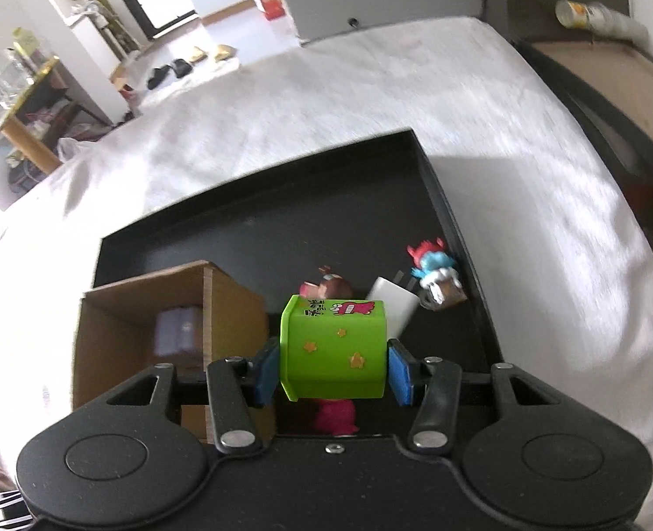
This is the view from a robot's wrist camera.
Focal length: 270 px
How much is the distance from the green block located at (335, 350) to the point at (352, 384)? Give it in m. If something is missing from the image, reply "unknown".
Answer:
roughly 0.019 m
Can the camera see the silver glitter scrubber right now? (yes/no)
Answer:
no
